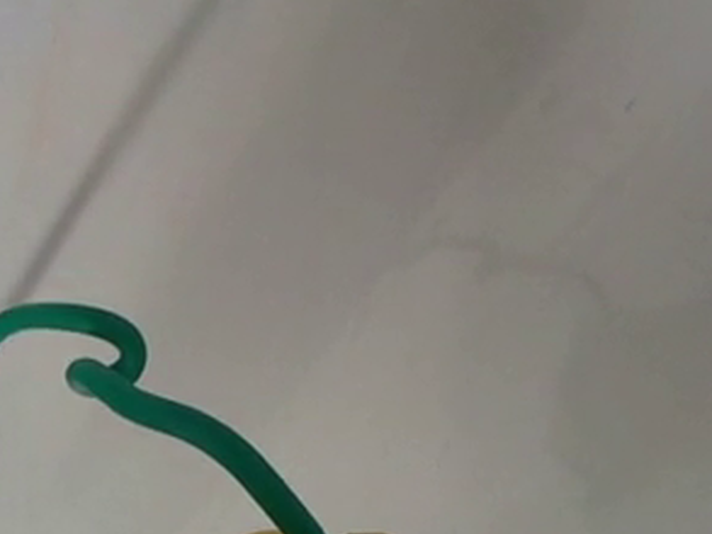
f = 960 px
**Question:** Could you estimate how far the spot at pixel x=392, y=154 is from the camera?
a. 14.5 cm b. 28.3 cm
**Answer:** a. 14.5 cm

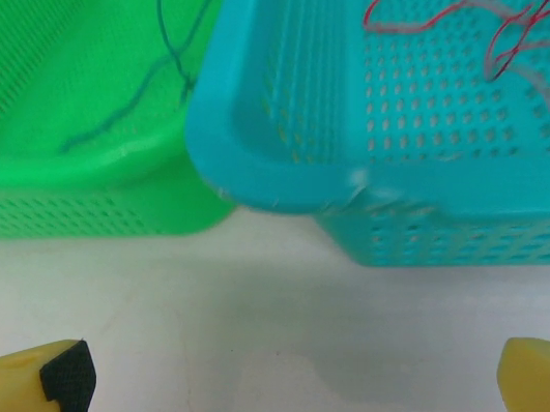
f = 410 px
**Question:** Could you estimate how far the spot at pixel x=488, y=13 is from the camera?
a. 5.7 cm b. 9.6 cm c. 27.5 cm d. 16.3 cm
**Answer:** c. 27.5 cm

